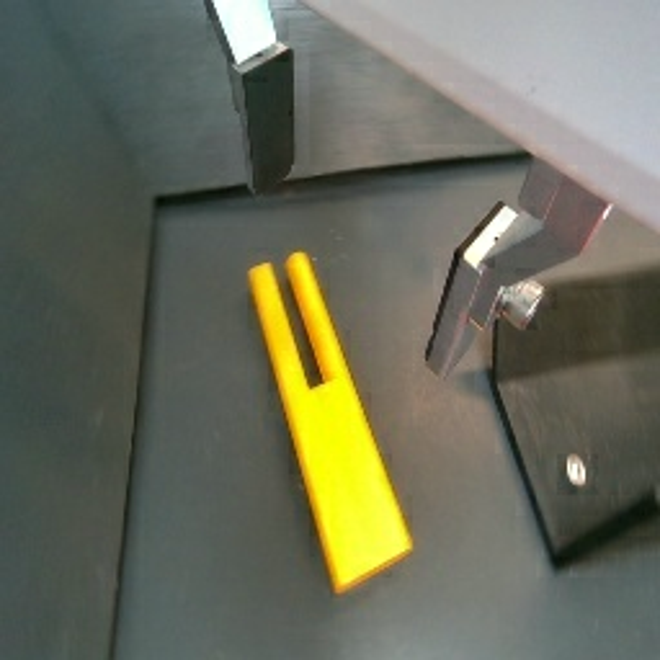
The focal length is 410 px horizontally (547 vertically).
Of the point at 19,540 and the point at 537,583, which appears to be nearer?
the point at 19,540

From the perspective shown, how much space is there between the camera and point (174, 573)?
0.192 m

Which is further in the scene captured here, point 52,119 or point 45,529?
point 52,119

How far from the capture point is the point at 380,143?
307 millimetres

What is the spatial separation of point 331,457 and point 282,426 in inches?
1.43

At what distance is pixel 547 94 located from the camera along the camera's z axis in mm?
60

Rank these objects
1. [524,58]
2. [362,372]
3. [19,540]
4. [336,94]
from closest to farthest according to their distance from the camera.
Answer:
[524,58], [19,540], [362,372], [336,94]

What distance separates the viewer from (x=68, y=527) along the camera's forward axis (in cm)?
17.5

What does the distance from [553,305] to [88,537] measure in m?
0.254

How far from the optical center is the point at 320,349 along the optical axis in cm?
23.5

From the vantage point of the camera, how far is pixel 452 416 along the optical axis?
232mm

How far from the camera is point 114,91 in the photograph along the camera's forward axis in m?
0.280

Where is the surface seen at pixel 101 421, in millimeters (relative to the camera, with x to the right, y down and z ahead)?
(-112, 34, 203)

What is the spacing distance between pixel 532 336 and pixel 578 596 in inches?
3.98

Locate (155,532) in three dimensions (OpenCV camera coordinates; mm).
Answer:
(-83, 75, 201)

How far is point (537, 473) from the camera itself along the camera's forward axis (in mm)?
211

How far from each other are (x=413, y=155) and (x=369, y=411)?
0.536 feet

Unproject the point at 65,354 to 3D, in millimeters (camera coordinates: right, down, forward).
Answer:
(-129, 8, 201)

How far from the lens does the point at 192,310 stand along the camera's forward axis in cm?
26.0

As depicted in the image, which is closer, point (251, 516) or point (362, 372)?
point (251, 516)

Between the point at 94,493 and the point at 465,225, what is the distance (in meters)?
0.267

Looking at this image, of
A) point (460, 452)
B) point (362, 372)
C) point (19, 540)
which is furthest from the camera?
point (362, 372)

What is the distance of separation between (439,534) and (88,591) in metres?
0.163
